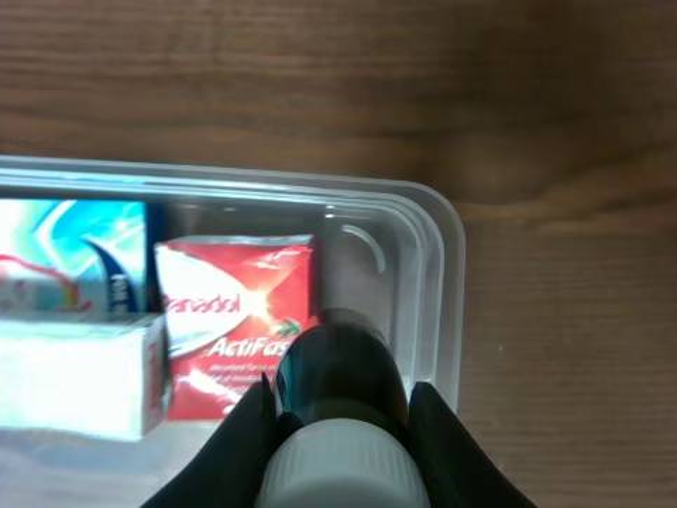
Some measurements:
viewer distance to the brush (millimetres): no brush visible
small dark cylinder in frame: yes
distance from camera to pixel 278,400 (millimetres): 91
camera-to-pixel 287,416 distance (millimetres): 83
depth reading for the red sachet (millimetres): 212
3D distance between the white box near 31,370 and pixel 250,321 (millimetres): 95
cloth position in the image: not in this picture
